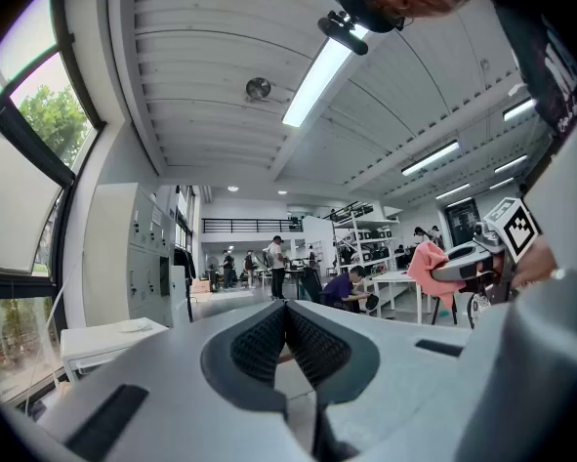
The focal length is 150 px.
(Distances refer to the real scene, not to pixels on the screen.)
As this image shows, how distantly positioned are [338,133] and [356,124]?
286mm

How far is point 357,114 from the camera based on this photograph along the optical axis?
1493 millimetres

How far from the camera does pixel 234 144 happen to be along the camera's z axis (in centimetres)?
180.0

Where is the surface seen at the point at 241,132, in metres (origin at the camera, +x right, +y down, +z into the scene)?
(-0.591, -1.271, 1.625)

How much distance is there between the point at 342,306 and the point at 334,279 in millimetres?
416

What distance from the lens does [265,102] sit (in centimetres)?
126.3

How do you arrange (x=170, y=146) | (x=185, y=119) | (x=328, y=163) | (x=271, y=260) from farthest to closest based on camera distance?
(x=271, y=260)
(x=328, y=163)
(x=170, y=146)
(x=185, y=119)

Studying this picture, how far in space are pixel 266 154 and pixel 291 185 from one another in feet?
2.698

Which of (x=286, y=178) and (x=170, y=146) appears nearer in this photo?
(x=170, y=146)

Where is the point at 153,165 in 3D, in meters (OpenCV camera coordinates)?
(-1.950, -0.959, 1.559)

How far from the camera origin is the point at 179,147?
62.48 inches

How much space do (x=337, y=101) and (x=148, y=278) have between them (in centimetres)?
257.5

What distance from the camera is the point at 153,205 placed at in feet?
3.367

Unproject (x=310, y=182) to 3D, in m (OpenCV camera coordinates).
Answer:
(0.481, -1.036, 3.023)

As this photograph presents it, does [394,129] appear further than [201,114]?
Yes

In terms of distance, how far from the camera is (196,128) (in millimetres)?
1398

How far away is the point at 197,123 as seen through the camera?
133.3cm

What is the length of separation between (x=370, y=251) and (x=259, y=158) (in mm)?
2786

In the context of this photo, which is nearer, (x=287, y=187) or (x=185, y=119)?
(x=185, y=119)

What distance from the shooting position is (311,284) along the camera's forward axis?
2447 mm

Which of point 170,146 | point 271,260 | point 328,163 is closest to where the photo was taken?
point 170,146

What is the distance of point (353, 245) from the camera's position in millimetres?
2653

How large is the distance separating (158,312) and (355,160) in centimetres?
356.2
